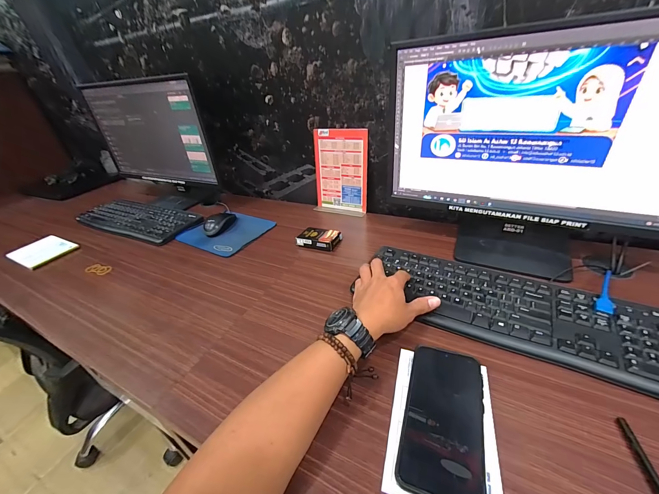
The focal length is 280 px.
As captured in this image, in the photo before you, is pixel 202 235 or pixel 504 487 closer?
pixel 504 487

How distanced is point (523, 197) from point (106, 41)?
4.384 ft

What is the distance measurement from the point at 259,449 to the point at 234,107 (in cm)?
85.4

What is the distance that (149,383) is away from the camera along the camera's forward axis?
1.274 ft

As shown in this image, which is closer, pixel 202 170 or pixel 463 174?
pixel 463 174

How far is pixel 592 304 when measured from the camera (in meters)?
0.399

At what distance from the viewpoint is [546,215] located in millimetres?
482

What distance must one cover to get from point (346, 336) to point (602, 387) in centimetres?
30.6

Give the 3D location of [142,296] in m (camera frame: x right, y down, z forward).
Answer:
(-0.362, 0.097, 0.539)

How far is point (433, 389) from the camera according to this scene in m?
0.335

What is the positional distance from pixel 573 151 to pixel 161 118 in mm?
1000

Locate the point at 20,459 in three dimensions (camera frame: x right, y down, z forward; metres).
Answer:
(-1.147, 0.788, 1.031)

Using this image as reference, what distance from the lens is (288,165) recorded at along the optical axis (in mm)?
842

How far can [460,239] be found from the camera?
597 millimetres

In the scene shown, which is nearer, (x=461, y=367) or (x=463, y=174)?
(x=461, y=367)

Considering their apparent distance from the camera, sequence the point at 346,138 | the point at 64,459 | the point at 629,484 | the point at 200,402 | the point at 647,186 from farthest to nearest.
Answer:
the point at 64,459 > the point at 346,138 > the point at 647,186 > the point at 200,402 > the point at 629,484

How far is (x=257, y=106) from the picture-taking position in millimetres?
780

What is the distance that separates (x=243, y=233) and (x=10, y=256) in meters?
0.617

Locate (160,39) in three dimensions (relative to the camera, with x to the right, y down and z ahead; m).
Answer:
(-0.499, -0.613, 0.821)

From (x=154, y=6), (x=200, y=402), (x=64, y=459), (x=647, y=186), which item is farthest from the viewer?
(x=64, y=459)

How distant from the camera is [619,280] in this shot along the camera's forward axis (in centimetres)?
47.6

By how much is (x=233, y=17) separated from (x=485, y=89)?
2.063 feet

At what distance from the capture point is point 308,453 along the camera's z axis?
29.9 cm
